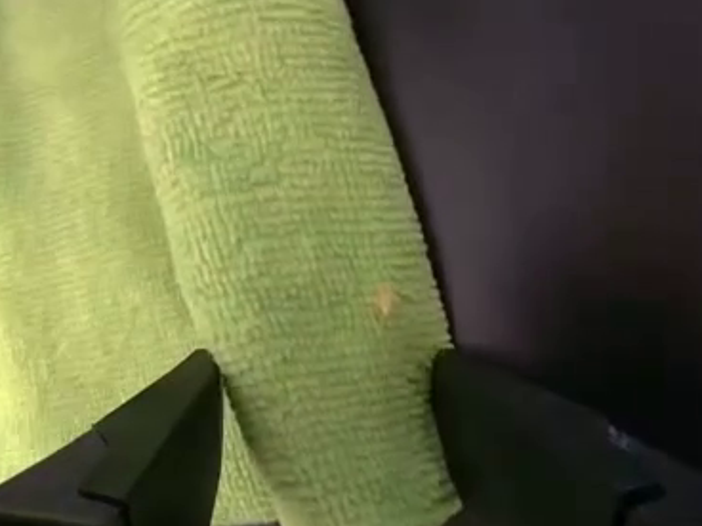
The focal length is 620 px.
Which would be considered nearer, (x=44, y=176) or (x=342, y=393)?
(x=342, y=393)

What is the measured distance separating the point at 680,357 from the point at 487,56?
6.2 centimetres

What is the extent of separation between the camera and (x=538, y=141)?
0.12 meters

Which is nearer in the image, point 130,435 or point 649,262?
point 130,435

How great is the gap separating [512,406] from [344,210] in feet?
0.15

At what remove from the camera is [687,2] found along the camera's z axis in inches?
4.37

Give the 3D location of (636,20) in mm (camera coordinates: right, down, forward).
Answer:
(48, -42, 113)

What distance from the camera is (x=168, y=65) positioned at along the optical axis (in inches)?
4.34

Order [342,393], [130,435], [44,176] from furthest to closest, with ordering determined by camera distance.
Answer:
[44,176]
[342,393]
[130,435]

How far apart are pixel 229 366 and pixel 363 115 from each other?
52 millimetres

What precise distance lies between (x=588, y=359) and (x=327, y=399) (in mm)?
45

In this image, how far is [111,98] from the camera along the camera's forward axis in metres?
0.14

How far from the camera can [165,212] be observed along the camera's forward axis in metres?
0.11

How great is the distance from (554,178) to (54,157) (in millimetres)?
109

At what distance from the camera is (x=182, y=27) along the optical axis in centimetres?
11.0

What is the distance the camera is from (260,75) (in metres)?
0.11

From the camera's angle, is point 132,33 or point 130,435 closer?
point 130,435

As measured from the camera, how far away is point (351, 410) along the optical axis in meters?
0.11

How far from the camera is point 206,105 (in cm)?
10.9

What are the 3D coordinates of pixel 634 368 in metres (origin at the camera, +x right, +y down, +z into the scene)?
(0.047, 0.018, 0.109)

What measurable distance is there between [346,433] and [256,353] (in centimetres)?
2.0

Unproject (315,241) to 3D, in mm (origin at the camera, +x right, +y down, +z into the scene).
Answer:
(-7, -4, 109)

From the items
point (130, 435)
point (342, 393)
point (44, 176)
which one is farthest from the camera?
point (44, 176)
